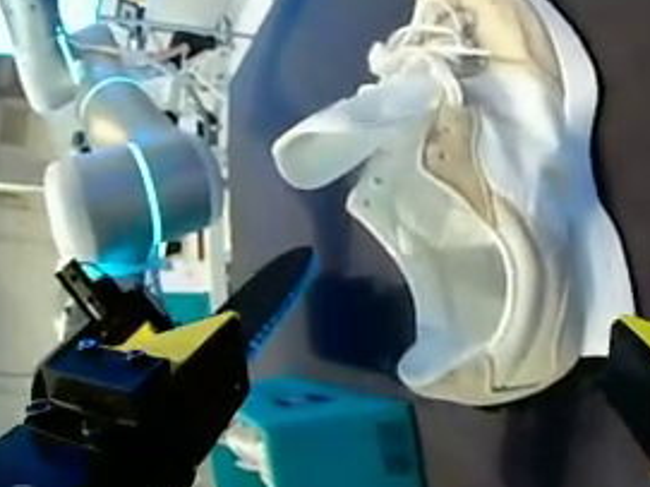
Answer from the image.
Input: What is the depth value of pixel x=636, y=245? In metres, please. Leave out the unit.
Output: 0.235
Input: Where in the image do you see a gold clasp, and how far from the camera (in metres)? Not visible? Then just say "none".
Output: none
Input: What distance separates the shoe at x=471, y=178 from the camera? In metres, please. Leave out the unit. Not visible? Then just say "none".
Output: 0.221
